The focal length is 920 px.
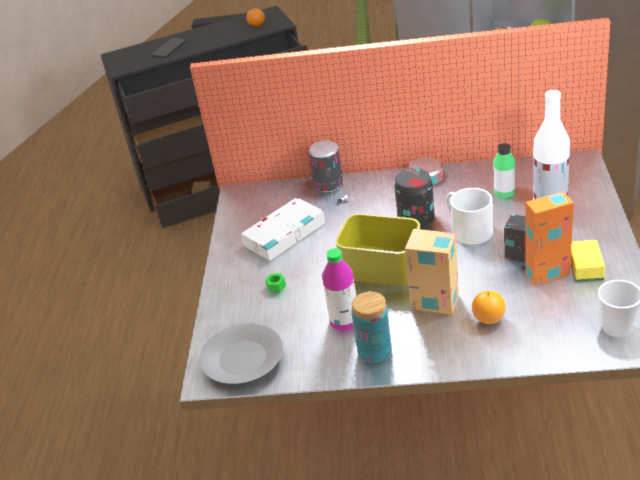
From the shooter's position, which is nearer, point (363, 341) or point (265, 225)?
point (363, 341)

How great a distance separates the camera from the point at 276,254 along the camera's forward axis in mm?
2096

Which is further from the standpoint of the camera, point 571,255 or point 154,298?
point 154,298

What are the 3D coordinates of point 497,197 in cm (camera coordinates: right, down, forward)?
(41.9, -10.0, 216.7)

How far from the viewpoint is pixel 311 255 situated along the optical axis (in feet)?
6.84

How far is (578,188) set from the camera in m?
2.15

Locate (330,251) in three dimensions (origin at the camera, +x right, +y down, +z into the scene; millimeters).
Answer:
(21, 23, 1797)

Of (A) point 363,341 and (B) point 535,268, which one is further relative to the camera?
(B) point 535,268

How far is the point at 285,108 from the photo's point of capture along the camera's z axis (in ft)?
7.34

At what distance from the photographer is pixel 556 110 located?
6.332ft

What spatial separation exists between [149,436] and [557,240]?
1.42 metres

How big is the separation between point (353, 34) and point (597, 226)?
2874 millimetres

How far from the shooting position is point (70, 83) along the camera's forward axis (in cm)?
447.3

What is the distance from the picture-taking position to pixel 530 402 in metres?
2.62

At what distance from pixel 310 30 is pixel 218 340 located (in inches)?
125.61

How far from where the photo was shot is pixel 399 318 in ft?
6.17

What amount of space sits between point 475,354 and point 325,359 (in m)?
0.29
